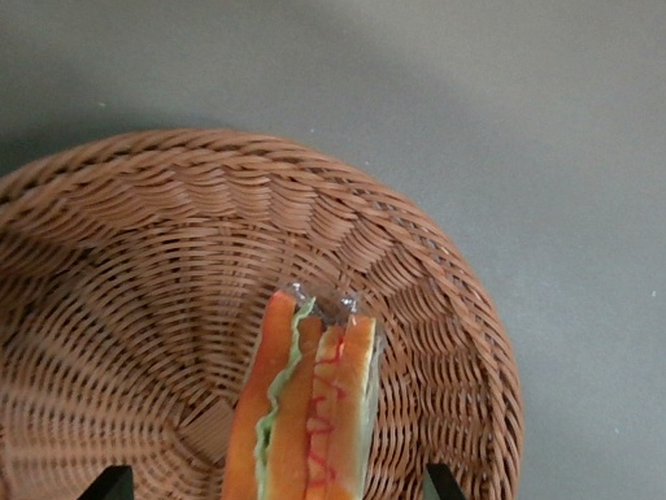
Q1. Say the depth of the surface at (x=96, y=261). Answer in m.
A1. 0.235 m

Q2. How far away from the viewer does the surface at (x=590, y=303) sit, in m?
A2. 0.288 m

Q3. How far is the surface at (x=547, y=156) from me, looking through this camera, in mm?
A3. 276 mm

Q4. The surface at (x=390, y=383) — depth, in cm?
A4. 26.1 cm

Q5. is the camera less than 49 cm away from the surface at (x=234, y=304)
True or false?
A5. True

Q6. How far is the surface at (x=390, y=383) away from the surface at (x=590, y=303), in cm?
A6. 13.0 cm

